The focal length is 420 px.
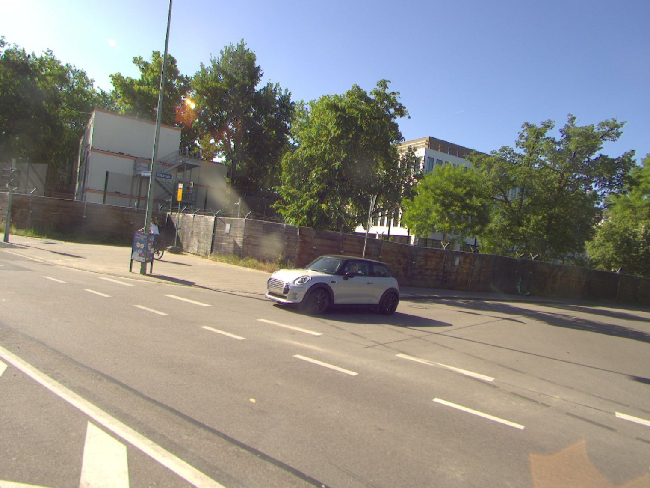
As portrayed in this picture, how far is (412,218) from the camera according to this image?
2723cm

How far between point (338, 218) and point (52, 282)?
45.7 feet

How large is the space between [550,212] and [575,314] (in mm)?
12735

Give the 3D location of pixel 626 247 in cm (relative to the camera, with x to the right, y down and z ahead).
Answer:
(2776, 34, 3916)

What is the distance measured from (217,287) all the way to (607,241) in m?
45.6

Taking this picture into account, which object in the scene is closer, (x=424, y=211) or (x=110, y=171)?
(x=424, y=211)

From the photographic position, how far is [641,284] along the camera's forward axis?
112 feet

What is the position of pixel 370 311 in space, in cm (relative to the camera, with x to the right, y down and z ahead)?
(130, 185, 1200)

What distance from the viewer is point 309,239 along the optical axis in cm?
1925

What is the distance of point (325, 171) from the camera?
19252 mm

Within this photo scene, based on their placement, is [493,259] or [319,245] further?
[493,259]

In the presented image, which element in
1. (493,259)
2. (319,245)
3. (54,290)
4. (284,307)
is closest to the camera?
(54,290)

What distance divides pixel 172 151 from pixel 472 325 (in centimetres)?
2834

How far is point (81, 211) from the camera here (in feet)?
77.5

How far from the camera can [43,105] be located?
39.2 meters

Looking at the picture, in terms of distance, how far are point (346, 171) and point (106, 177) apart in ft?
66.9

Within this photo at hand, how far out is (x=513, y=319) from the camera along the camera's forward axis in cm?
1452

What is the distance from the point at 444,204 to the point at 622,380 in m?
18.4

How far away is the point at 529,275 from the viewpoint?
29.0 m

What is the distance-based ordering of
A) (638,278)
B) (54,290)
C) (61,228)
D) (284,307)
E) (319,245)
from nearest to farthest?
(54,290) → (284,307) → (319,245) → (61,228) → (638,278)

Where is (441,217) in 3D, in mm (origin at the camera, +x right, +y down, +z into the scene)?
(6938, -1536, 25378)

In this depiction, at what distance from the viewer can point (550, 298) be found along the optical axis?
1161 inches

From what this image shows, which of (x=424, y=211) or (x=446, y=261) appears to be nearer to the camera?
(x=446, y=261)
